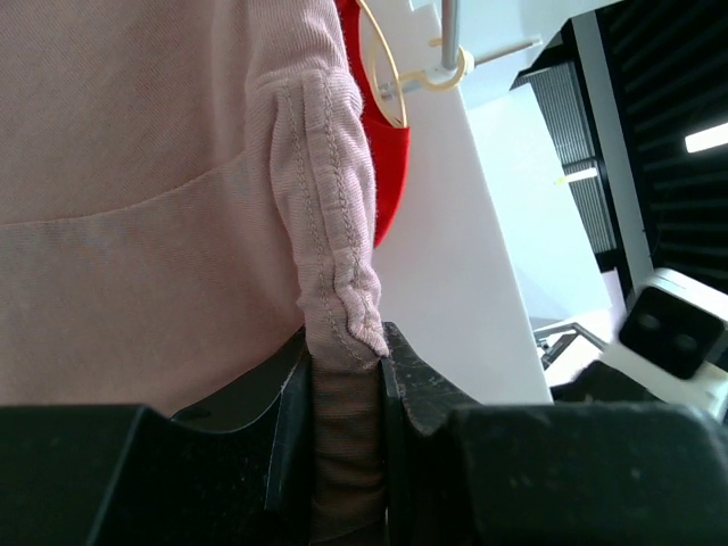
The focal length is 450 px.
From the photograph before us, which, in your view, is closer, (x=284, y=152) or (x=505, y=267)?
(x=284, y=152)

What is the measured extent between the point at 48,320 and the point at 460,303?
2.170ft

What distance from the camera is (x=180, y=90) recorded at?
0.460 feet

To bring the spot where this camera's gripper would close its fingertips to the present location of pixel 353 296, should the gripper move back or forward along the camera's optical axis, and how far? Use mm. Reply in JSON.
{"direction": "back", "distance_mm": 46}

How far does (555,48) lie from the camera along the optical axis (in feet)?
11.37

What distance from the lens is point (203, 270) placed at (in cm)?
14.5

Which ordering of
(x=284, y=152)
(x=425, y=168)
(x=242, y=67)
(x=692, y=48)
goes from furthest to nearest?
(x=692, y=48), (x=425, y=168), (x=242, y=67), (x=284, y=152)

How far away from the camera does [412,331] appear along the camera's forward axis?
0.76m

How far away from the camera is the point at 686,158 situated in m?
2.81

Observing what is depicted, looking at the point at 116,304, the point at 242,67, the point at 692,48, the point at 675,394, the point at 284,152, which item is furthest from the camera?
the point at 692,48

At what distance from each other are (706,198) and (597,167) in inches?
37.44

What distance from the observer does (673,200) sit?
10.071 feet

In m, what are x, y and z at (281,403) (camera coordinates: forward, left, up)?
(0.084, 0.016, -0.023)

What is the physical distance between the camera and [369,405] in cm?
10.5

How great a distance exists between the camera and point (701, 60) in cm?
244.4

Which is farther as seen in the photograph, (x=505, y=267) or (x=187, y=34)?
(x=505, y=267)

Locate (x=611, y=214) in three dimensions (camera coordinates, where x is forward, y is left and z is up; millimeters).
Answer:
(3586, -1982, 527)

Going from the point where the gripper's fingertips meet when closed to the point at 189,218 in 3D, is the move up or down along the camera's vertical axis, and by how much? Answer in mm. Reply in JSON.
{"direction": "up", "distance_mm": 36}

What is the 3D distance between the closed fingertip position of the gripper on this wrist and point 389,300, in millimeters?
610

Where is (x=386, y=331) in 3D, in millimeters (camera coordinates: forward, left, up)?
(126, -5, -15)

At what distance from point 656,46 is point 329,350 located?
3562 mm

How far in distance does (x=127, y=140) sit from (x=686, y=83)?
10.991 ft

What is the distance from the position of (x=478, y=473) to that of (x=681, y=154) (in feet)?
11.65

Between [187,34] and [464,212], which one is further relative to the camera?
[464,212]

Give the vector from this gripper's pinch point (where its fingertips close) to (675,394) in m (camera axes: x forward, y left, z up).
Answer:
(0.071, -0.160, -0.041)

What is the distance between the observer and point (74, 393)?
0.500 ft

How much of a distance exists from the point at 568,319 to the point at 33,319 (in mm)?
2141
